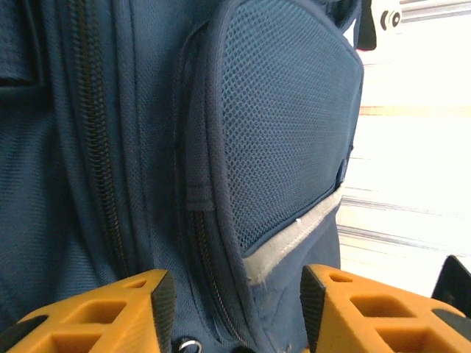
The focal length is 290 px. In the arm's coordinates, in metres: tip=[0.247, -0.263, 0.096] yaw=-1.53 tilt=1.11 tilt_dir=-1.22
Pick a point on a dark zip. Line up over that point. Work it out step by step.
Dark zip: pixel (96, 146)
Spot straight below the gripper: (231, 278)
Gap right in the image ≈ -0.023 m
Gap up in the image ≈ 0.043 m
Image right, in the arm's axes = (cos(yaw), sin(yaw)) = (cos(-1.53), sin(-1.53)) = (0.041, -0.999)
Image up, in the arm's axes = (-sin(yaw), cos(yaw)) = (0.999, 0.041)
Move = gap right · image right + gap up · image up = -0.023 · (0.041, -0.999) + 0.043 · (0.999, 0.041) = (0.042, 0.025) m
Target = tip + move = (0.247, -0.263) + (0.042, 0.025) = (0.289, -0.238) m
Distance to move = √(0.042² + 0.025²) = 0.049 m
Lined up before moving (within 0.02 m)? 0.049 ≥ 0.02, so no
